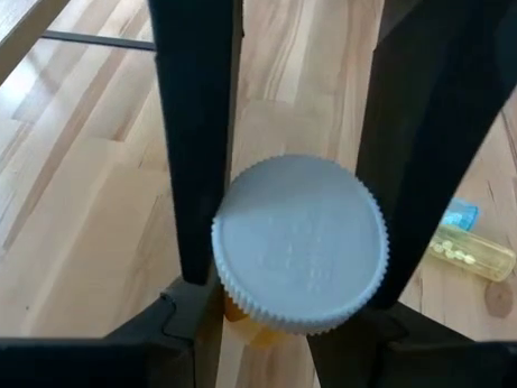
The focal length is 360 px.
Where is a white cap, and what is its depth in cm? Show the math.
Pixel: (299, 247)
Endpoints: (282, 156), (318, 332)
Span in pixels = √((318 − 282)² + (332 − 156)²) = 180 px
True span ≈ 3.3 cm
Distance = focal length × true span / span in pixels = 360 × 3.3 / 180 = 6.6 cm
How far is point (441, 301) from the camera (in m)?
0.228
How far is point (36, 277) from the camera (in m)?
0.244
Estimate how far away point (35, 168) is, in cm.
29.3
